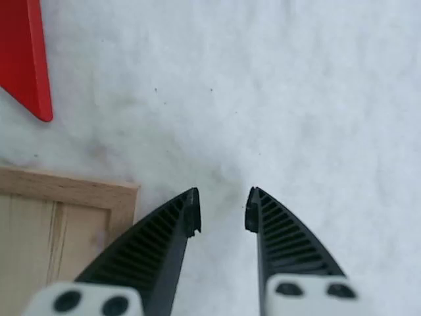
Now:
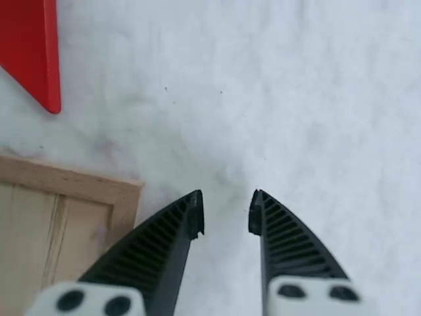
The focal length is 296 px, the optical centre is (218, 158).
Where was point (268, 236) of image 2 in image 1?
[264, 233]
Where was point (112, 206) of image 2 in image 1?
[109, 210]
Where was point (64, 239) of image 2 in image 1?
[64, 246]
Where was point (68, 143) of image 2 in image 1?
[62, 149]
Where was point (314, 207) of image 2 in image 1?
[312, 200]
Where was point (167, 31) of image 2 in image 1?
[154, 32]
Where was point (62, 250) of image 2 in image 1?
[62, 256]
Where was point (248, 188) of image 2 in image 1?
[245, 185]
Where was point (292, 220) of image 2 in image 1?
[288, 218]
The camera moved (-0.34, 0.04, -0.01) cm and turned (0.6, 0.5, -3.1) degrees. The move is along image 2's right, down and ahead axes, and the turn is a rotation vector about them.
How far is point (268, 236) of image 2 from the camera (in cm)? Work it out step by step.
In image 1: (264, 233)
Lens distortion: small
With the camera's turn undone = (264, 233) rotated by (-0.6, -0.5, 3.1) degrees = (257, 239)
Disparity in x = 257 - 268 = -11 px
Pixels from centre = 257 - 218 = 39 px
Depth = (focal length * move right - pixels from centre * move ahead) / disparity = (296 * (-0.34) - 39 * (-0.01)) / (-11) = (-100.64 - (-0.39)) / (-11) = -100.25 / (-11) = 9.1 cm
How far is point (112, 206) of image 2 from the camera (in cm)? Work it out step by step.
In image 1: (109, 210)
Lens distortion: small
With the camera's turn undone = (109, 210) rotated by (-0.6, -0.5, 3.1) degrees = (103, 207)
Disparity in x = 103 - 112 = -9 px, too small to triangulate
Depth by eye: about 12.7 cm
